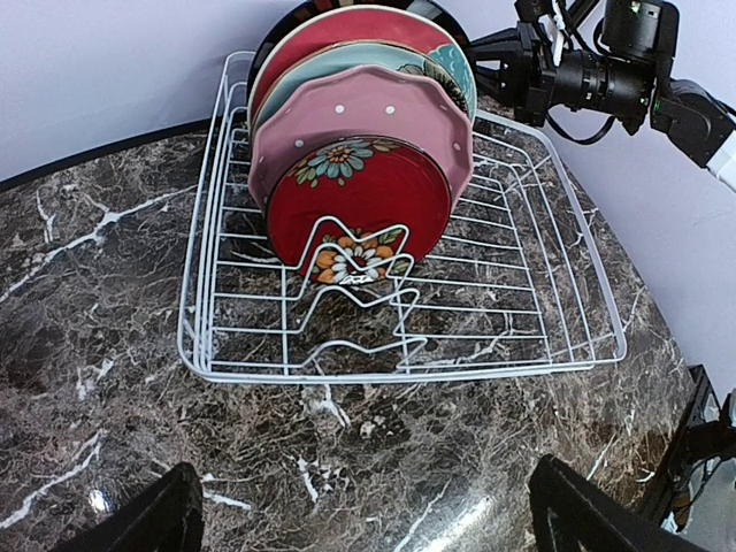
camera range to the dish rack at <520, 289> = 47.4 cm
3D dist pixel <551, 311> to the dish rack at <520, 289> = 5.8 cm
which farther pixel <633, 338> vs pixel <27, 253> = Pixel <633, 338>
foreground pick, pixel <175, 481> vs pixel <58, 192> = Pixel <175, 481>
